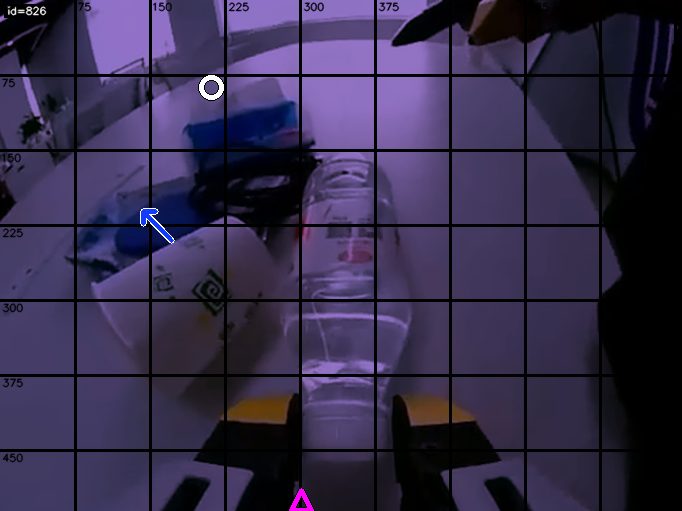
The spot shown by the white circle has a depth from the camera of eighty-three centimetres.
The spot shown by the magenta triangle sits twelve centimetres from the camera.
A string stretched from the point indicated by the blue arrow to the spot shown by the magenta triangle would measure twenty-eight centimetres.
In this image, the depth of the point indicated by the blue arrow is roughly twenty-six centimetres.
